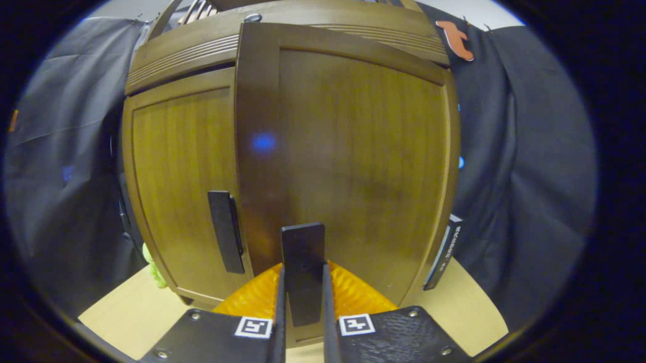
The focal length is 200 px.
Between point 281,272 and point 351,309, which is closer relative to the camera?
point 351,309

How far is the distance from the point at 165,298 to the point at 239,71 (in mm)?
567

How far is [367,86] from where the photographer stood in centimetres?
14.9

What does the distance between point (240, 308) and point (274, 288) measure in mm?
28

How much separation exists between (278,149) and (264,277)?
10.1 cm

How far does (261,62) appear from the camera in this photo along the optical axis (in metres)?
0.11

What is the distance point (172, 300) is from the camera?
0.30m

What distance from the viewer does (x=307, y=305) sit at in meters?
0.14

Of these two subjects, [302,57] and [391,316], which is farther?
[302,57]

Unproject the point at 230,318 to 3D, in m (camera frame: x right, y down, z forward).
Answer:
(-0.039, 0.069, 0.062)

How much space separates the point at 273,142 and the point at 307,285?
0.403 feet

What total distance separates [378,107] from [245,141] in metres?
0.11

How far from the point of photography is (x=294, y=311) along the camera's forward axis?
134mm

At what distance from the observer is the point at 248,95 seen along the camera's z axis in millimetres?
117

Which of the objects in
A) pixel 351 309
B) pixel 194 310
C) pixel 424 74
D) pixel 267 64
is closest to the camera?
pixel 194 310

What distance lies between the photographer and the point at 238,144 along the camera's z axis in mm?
122

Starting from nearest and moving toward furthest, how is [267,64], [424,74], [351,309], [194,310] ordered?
1. [194,310]
2. [351,309]
3. [267,64]
4. [424,74]

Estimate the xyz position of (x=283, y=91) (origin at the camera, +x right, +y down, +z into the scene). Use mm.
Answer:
(-27, -74, 129)

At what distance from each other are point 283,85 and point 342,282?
158mm

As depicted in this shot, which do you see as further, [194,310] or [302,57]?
[302,57]

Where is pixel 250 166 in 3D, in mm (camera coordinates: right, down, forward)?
(-49, -11, 129)

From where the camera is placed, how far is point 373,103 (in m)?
0.15

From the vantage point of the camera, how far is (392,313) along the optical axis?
0.07 metres
